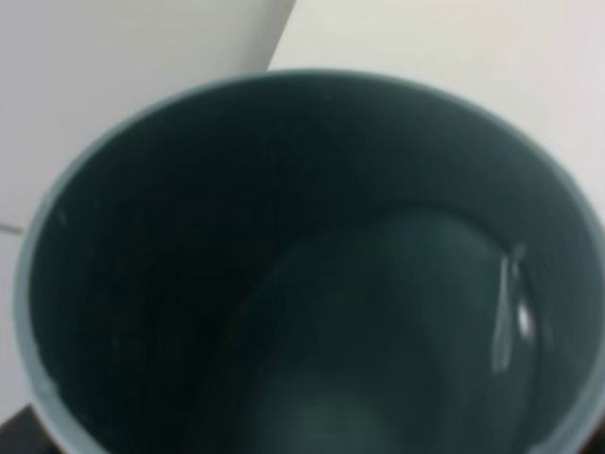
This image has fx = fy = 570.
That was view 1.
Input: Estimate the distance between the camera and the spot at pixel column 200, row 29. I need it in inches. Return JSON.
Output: {"result_in": 15.3}
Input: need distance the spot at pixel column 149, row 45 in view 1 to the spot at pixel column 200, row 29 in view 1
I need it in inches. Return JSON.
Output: {"result_in": 1.4}
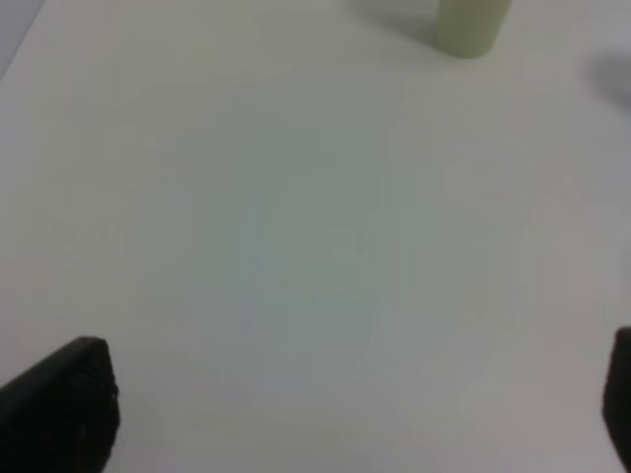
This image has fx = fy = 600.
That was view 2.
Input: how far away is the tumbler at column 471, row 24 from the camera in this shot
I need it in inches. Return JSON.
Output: {"result_in": 17.8}
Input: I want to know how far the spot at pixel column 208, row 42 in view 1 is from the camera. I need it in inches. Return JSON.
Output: {"result_in": 15.6}
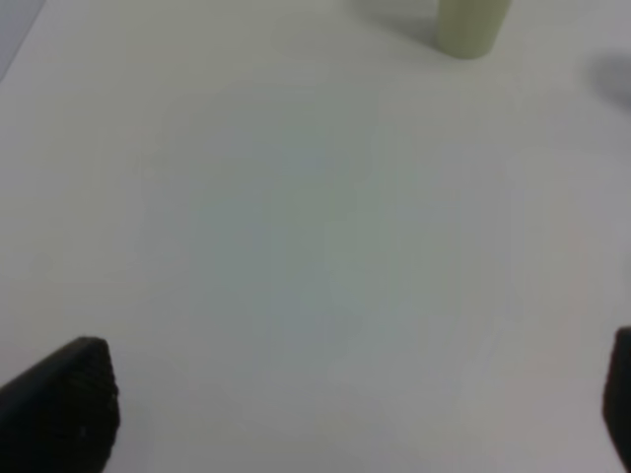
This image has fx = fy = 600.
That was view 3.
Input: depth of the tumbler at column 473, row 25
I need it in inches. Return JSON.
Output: {"result_in": 17.8}
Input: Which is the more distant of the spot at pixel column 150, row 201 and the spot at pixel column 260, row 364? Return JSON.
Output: {"result": "spot at pixel column 150, row 201"}
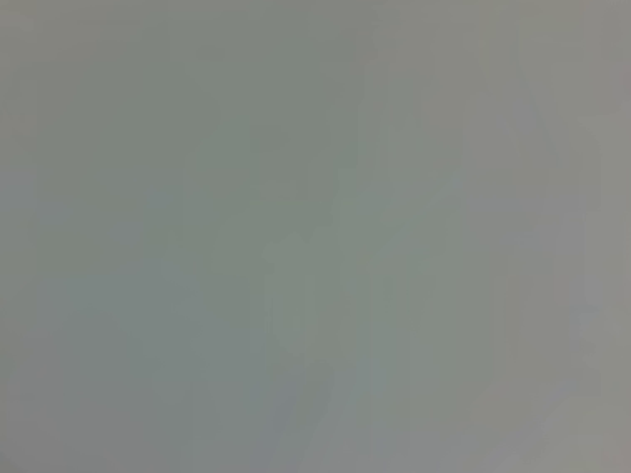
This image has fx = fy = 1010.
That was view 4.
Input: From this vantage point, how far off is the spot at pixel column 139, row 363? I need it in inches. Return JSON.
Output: {"result_in": 13.0}
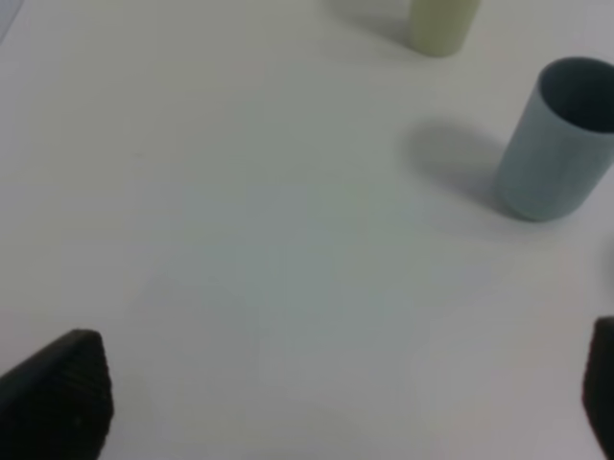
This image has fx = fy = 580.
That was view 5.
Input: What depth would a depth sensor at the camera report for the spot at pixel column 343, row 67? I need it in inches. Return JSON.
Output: {"result_in": 18.7}
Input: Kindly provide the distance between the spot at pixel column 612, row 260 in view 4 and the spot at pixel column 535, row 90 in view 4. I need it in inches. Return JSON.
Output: {"result_in": 3.6}
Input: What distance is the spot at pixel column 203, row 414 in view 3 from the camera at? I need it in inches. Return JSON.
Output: {"result_in": 11.5}
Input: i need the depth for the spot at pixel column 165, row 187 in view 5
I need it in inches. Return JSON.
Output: {"result_in": 15.1}
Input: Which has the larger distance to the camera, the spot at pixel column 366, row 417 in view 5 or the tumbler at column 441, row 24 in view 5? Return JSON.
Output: {"result": "tumbler at column 441, row 24 in view 5"}
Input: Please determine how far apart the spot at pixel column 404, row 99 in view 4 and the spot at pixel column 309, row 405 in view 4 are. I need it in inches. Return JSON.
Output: {"result_in": 6.0}
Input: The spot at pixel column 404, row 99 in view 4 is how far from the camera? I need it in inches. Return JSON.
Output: {"result_in": 16.5}
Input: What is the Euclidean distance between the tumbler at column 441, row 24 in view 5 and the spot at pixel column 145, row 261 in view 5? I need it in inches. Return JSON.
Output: {"result_in": 11.4}
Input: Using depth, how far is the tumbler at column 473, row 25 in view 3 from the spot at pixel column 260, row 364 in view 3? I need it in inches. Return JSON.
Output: {"result_in": 11.9}
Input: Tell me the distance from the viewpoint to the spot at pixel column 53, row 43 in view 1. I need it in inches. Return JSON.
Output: {"result_in": 14.1}
